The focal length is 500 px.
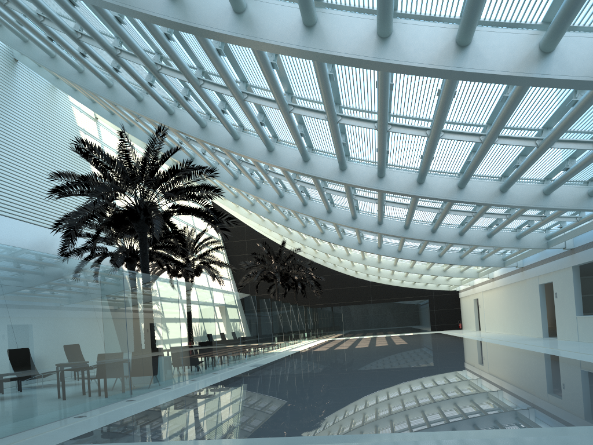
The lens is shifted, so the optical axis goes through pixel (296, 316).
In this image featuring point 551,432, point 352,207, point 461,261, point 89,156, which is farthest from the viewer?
point 461,261

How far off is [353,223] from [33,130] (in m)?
13.6

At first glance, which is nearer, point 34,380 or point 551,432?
point 551,432

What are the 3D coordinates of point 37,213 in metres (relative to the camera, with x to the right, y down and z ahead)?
(-9.80, -3.90, 19.14)

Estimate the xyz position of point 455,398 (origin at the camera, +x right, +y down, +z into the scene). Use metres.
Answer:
(2.39, 1.24, 7.61)

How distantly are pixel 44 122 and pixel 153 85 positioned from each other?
41.2 ft

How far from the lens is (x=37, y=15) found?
34.3ft

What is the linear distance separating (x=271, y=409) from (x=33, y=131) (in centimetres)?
1866

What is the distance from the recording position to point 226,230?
1340cm

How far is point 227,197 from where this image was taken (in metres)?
25.5

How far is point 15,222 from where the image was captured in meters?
17.7

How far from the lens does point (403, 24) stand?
620 centimetres

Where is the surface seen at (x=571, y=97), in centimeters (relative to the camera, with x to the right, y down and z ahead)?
(421, -335, 772)

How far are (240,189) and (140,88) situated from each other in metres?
6.01

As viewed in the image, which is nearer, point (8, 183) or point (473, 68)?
point (473, 68)

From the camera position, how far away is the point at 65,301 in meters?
8.34

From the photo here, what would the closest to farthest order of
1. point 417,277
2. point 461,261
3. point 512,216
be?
1. point 512,216
2. point 461,261
3. point 417,277

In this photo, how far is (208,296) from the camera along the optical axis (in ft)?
50.7

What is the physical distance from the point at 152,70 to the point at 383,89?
16.6 feet

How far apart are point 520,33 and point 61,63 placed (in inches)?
488

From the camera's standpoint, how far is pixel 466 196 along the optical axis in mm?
11989

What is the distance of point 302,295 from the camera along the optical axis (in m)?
43.9
